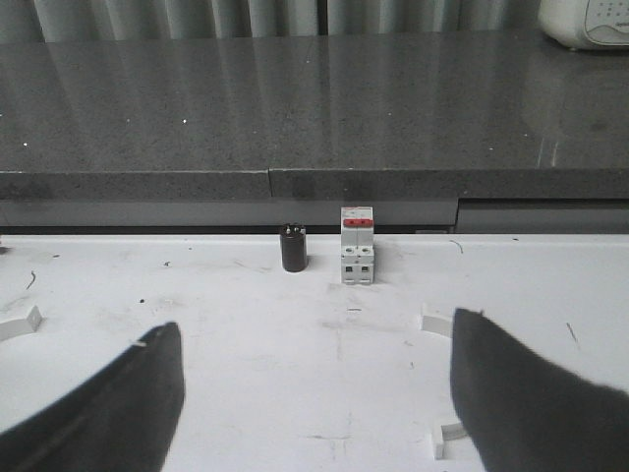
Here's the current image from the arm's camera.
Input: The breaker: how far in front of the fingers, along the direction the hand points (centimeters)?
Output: 39.4 centimetres.
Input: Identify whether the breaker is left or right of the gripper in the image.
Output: Right.
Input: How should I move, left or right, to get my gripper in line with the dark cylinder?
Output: Left.
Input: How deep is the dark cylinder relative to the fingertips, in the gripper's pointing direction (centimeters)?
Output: 40.6 centimetres.
